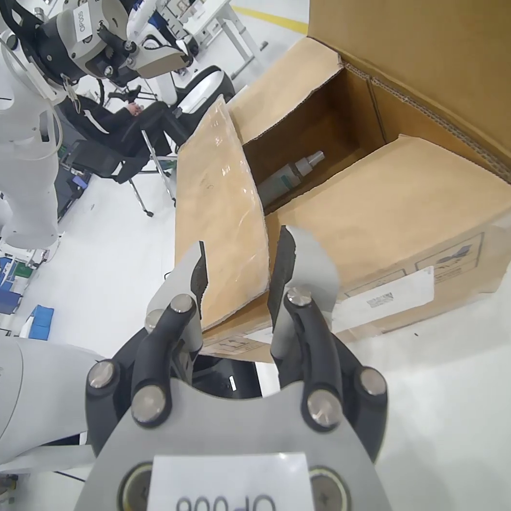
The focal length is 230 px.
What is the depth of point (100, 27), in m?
0.194
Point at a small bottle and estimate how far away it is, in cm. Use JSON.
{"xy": [288, 178], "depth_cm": 34.6}
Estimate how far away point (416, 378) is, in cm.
20.3
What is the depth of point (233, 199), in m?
0.209
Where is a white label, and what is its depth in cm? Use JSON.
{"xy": [82, 13], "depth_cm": 19.9}
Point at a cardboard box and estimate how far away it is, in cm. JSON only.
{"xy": [443, 196], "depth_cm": 11.2}
